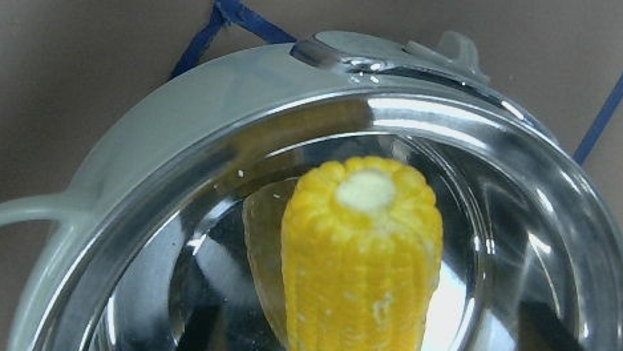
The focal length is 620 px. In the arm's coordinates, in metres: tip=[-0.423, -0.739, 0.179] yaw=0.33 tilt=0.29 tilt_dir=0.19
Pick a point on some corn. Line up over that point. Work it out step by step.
Corn: pixel (361, 226)
Spot straight below the gripper: (291, 224)
Error right in the picture ≈ 0.023 m
Error up in the picture ≈ 0.002 m
Picture right, in the arm's axes = (cos(yaw), sin(yaw)) = (cos(0.33), sin(0.33)) = (0.946, 0.324)
Picture up, in the arm's axes = (-sin(yaw), cos(yaw)) = (-0.324, 0.946)
Move = error right · picture right + error up · picture up = 0.023 · (0.946, 0.324) + 0.002 · (-0.324, 0.946) = (0.021, 0.009) m
Target = tip + move = (-0.423, -0.739) + (0.021, 0.009) = (-0.402, -0.730) m
Length of the move = √(0.021² + 0.009²) = 0.023 m
Lined up before moving (within 0.02 m)? 0.023 ≥ 0.02, so no
